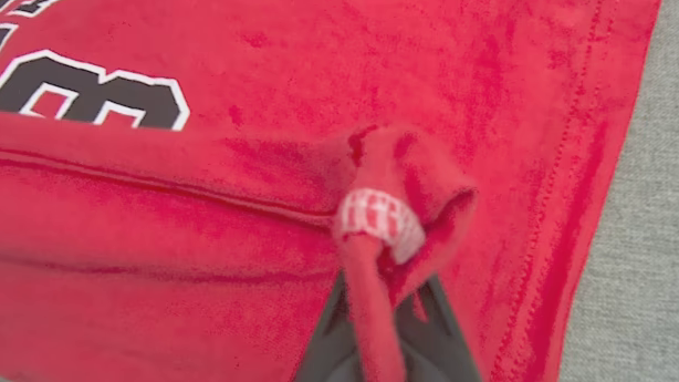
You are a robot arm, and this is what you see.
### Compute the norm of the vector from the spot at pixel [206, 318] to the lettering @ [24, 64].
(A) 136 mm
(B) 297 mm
(A)

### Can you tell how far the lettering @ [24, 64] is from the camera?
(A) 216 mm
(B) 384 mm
(A)

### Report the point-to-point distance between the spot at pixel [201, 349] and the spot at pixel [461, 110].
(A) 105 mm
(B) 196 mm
(A)

